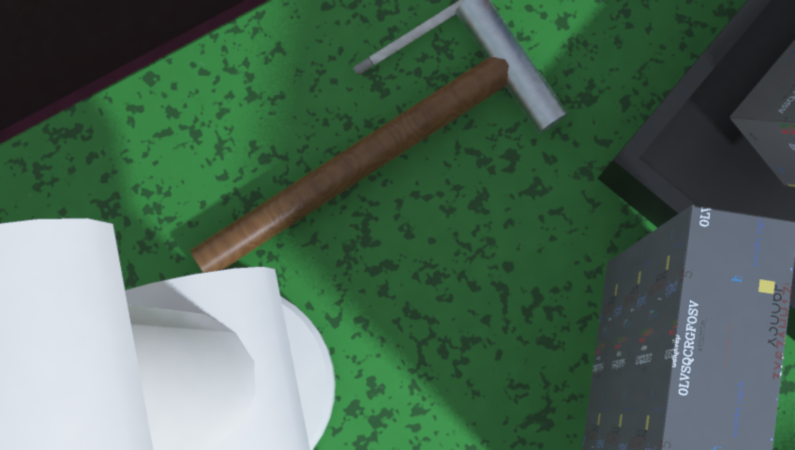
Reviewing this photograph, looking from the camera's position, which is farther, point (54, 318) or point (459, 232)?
point (459, 232)

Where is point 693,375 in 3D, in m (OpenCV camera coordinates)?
(0.152, 0.077, 0.694)

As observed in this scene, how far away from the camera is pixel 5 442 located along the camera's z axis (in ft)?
1.595

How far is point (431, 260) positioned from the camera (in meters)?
0.987

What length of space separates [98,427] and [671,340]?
1.055 ft

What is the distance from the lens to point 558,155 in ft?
3.273

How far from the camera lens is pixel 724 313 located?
698 millimetres

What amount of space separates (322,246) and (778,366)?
0.391 metres

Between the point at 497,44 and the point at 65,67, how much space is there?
91.4cm

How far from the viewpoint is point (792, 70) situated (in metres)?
0.909

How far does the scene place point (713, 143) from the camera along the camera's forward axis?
3.267 feet

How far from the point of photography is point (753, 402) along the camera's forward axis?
69.2cm

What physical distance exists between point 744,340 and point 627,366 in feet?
0.457

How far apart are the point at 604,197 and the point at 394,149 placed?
0.159m

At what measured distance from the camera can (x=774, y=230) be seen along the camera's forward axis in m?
0.704

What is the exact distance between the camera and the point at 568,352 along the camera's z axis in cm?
97.8

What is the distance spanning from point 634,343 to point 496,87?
25.1 cm

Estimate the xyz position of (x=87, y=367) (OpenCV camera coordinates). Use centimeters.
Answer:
(-11.7, 5.4, 51.0)

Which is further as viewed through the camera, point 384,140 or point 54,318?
point 384,140

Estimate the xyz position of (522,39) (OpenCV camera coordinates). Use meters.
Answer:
(0.094, -0.138, 1.009)
